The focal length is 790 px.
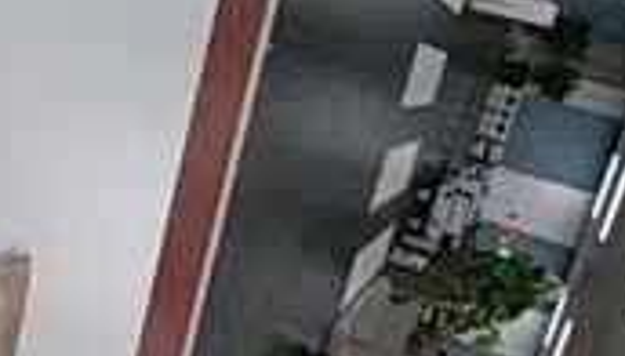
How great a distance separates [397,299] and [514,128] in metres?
5.733

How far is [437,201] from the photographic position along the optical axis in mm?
9876

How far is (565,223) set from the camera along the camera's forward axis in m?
13.725

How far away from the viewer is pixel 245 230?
12.153ft

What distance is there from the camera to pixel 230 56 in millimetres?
2907

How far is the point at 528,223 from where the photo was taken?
13.875 metres

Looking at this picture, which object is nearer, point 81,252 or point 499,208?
point 81,252

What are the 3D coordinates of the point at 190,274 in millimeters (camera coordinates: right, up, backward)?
(-495, -393, -3145)

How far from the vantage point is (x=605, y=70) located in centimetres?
1355.8

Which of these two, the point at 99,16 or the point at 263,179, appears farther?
the point at 263,179

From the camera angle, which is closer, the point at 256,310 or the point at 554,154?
the point at 256,310

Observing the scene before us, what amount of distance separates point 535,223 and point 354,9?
10250mm

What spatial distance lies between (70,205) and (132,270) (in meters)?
0.123

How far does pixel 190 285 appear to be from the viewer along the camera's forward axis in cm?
318.3

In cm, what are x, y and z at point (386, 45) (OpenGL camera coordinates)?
(50.0, 89.8, -554.3)

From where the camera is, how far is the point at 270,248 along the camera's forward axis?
422.1cm

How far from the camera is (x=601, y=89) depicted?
44.148ft

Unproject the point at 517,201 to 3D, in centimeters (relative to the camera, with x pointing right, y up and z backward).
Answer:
(354.6, -44.0, -1398.2)

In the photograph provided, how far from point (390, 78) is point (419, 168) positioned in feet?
11.559

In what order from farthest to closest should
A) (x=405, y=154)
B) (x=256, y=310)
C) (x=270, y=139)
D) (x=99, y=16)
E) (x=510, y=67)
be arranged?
(x=510, y=67) → (x=405, y=154) → (x=256, y=310) → (x=270, y=139) → (x=99, y=16)

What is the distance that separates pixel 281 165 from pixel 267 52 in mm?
812

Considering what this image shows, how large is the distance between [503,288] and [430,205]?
1.368 metres

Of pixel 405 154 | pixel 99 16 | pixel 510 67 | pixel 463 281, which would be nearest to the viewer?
pixel 99 16
